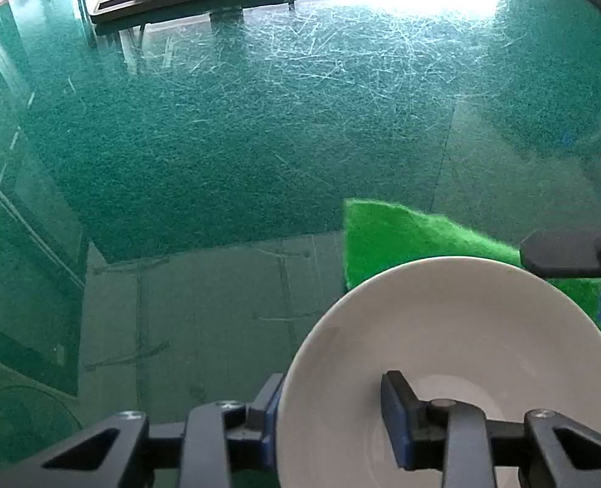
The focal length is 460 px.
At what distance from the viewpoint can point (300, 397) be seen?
0.388 ft

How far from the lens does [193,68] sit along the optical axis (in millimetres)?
303

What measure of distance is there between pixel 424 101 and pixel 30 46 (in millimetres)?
366

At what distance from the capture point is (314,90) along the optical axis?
0.282 metres

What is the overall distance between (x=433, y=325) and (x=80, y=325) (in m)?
0.168

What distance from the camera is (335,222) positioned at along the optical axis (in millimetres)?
228

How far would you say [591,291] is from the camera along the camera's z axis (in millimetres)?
146

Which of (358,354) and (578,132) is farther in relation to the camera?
(578,132)

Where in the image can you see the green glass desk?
(269,98)

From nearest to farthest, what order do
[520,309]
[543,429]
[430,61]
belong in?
1. [543,429]
2. [520,309]
3. [430,61]

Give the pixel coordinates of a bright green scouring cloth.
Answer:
[392,238]

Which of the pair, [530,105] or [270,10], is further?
[270,10]

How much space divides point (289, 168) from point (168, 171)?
7.0cm

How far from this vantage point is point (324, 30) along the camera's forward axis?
1.050 ft

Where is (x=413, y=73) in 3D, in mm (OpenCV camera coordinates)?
(75, -117, 289)

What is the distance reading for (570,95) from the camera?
0.919 ft

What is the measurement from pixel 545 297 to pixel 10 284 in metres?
0.258

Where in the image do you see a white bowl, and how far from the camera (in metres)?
(453, 331), 0.137 metres

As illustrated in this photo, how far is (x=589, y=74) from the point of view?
295mm

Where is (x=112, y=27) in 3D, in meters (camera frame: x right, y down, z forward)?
(-0.171, -0.194, 0.350)
